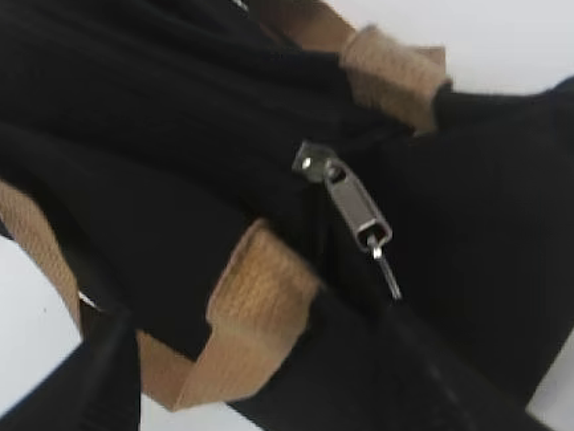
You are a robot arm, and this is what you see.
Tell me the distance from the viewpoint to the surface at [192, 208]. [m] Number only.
0.187
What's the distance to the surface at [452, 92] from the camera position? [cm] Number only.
16.7
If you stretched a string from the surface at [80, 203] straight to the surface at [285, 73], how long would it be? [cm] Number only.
8.4
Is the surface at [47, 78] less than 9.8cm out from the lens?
nope
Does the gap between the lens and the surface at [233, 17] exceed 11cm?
yep
